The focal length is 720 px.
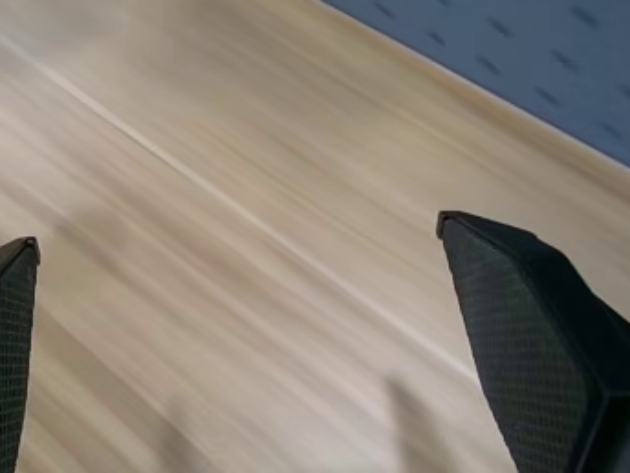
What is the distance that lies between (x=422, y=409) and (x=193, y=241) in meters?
0.116

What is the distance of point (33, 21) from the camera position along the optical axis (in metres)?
0.357

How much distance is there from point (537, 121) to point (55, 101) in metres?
0.221

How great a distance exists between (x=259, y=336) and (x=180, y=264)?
0.047 meters

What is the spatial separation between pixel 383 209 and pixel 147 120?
11.8cm

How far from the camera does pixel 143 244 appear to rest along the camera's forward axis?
12.38 inches

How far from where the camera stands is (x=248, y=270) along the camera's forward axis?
30.8 centimetres

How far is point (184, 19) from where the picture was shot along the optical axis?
1.150ft

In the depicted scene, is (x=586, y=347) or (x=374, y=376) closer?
(x=586, y=347)

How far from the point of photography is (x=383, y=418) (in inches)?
11.31

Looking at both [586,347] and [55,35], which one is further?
[55,35]

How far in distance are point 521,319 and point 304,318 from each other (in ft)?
0.650

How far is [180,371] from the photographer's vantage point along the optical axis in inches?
11.65

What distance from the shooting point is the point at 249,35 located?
0.343 meters

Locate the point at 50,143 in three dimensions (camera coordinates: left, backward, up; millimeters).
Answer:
(127, -333, 45)

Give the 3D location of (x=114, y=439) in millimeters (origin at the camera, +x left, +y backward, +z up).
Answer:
(82, -289, -83)

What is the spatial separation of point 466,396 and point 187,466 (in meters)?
0.111

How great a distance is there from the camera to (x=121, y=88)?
34.1 cm

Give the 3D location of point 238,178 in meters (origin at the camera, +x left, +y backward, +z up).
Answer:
(0.034, -0.322, 0.026)

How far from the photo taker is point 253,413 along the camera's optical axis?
29.0cm
